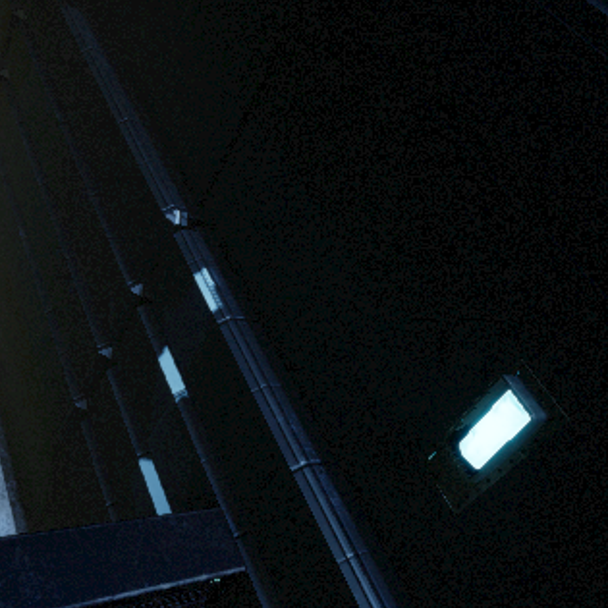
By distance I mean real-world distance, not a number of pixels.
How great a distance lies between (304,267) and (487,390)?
197 cm

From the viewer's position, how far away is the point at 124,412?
647cm

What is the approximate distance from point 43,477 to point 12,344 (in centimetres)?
244

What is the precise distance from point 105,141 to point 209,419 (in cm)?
368

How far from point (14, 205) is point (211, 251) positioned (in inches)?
206

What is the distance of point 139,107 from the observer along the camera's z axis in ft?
24.4

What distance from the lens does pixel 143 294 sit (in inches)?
259

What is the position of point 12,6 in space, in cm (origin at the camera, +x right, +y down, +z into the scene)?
(-436, -433, 1022)

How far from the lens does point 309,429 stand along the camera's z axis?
468cm

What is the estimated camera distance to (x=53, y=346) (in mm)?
8069

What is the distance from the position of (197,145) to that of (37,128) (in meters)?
3.94

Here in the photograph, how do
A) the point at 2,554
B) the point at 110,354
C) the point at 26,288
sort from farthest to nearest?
the point at 26,288, the point at 110,354, the point at 2,554

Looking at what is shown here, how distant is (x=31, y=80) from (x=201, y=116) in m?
4.40

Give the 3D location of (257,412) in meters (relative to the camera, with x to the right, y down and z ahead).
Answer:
(-0.36, 0.86, 4.72)

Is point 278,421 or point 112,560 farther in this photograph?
point 278,421

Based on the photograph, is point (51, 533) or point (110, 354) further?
point (110, 354)

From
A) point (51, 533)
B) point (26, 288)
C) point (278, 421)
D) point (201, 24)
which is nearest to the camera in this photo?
point (51, 533)

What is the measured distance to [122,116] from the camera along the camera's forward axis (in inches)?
279

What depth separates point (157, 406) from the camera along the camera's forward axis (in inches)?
232

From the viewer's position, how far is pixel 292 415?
469cm

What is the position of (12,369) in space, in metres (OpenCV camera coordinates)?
(-4.64, 1.10, 9.93)

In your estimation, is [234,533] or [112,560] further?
[234,533]

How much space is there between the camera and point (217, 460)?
5230 mm
